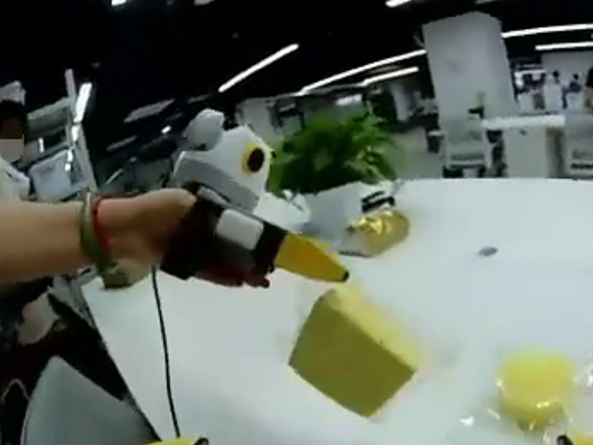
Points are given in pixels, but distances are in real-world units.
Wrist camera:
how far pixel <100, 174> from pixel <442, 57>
The actual distance between pixel <100, 174> and pixel <442, 57> is close to 5.31 metres.
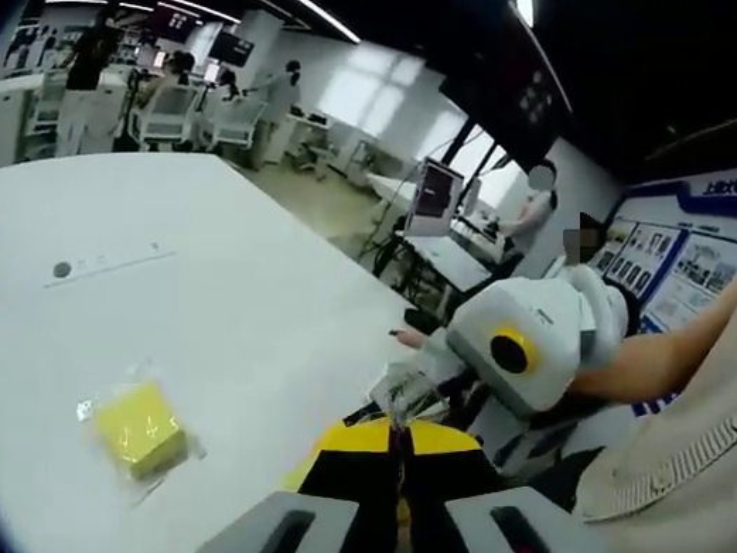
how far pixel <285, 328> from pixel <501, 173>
The actual distance between pixel <285, 328> and pixel <501, 173> is close to 4.41 metres.
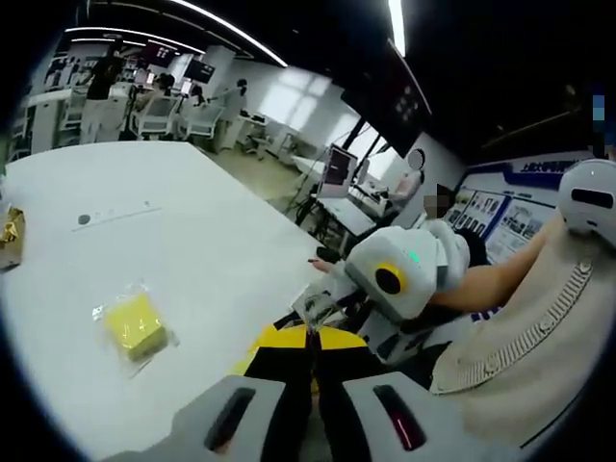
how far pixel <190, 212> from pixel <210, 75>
The actual distance between pixel <190, 212> and pixel <210, 75> is close to 3.58 metres.
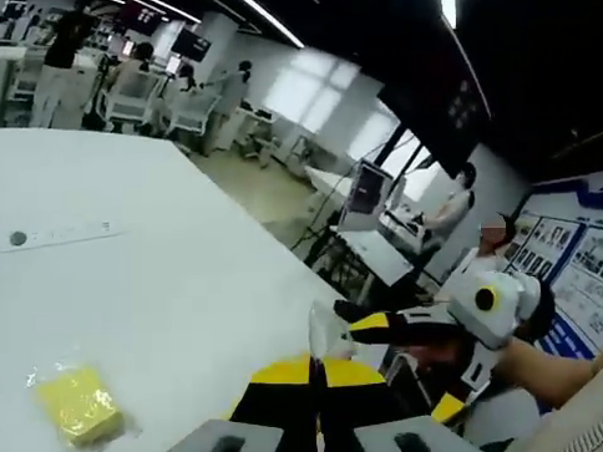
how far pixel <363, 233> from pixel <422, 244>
The actual distance between pixel <363, 233> and pixel <422, 244> is close to 1.49 metres.
